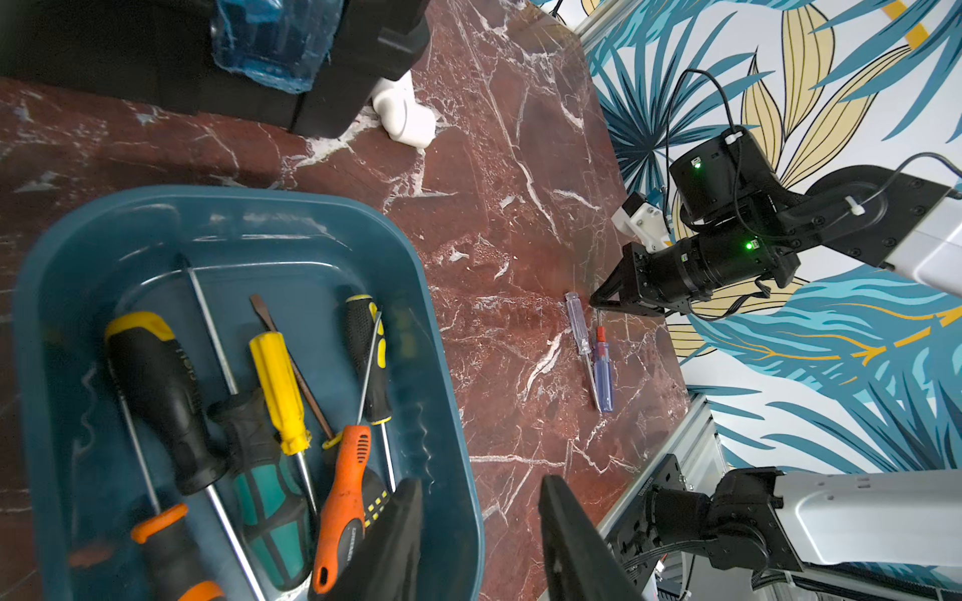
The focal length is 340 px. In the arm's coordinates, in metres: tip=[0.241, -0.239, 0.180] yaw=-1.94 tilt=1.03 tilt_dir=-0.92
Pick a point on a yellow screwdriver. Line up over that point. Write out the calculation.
Yellow screwdriver: at (268, 349)
Going straight down, the gripper lands at: (308, 457)
Offset right in the image ≈ -0.035 m
Offset up in the image ≈ 0.056 m
Image right, in the arm's axes = (cos(yaw), sin(yaw)) = (cos(-1.94), sin(-1.94)) = (-0.361, -0.933)
Image up, in the arm's axes = (-sin(yaw), cos(yaw)) = (0.933, -0.361)
Move = offset right × image right + offset up × image up = -0.035 × (-0.361, -0.933) + 0.056 × (0.933, -0.361) = (0.065, 0.012) m
Goal = tip + move = (0.241, -0.239) + (0.065, 0.012) = (0.306, -0.227) m
Distance to move = √(0.065² + 0.012²) = 0.066 m
Lined up to begin with (within 0.02 m)? 0.066 ≥ 0.02, so no
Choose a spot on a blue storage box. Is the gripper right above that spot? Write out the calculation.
Blue storage box: at (302, 249)
Going straight down, the gripper lands at: (308, 457)
Offset right in the image ≈ -0.027 m
Offset up in the image ≈ 0.120 m
Image right, in the arm's axes = (cos(yaw), sin(yaw)) = (cos(-1.94), sin(-1.94)) = (-0.361, -0.933)
Image up, in the arm's axes = (-sin(yaw), cos(yaw)) = (0.933, -0.361)
Move = offset right × image right + offset up × image up = -0.027 × (-0.361, -0.933) + 0.120 × (0.933, -0.361) = (0.122, -0.018) m
Goal = tip + move = (0.241, -0.239) + (0.122, -0.018) = (0.363, -0.257) m
Distance to move = √(0.122² + (-0.018)²) = 0.123 m
Lined up (within 0.02 m)? 0.123 ≥ 0.02, so no
